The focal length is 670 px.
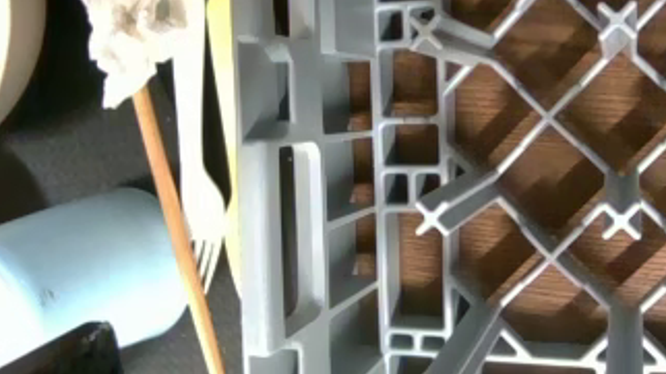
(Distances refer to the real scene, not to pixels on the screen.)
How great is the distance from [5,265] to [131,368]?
119 millimetres

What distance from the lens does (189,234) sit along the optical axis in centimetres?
32.3

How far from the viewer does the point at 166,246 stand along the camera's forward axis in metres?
0.322

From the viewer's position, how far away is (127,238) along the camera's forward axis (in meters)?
0.307

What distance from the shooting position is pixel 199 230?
1.053 ft

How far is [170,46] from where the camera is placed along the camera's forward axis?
30.7 cm

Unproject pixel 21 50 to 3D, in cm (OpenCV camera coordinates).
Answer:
(-13.3, -6.0, 30.9)

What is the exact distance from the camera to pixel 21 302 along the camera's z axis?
0.260 meters

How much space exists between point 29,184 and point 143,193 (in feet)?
0.258

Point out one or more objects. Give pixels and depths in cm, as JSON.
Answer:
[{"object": "thin wooden chopstick", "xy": [203, 335], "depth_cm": 32.4}, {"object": "pale utensil", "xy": [195, 162], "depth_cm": 31.5}]

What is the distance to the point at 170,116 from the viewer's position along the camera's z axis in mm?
326

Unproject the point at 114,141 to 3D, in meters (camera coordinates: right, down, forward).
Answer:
(-0.107, -0.024, 0.354)

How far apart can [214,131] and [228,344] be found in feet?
0.325

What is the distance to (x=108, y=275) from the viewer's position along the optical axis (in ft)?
0.956
